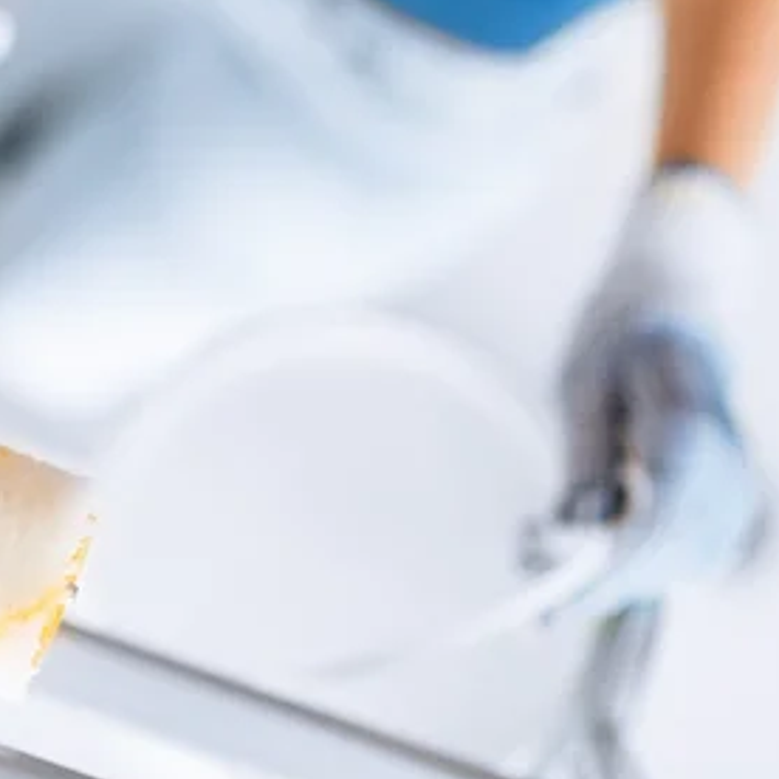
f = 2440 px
the white work glove at x=661, y=405 observed depth: 101.6 cm.
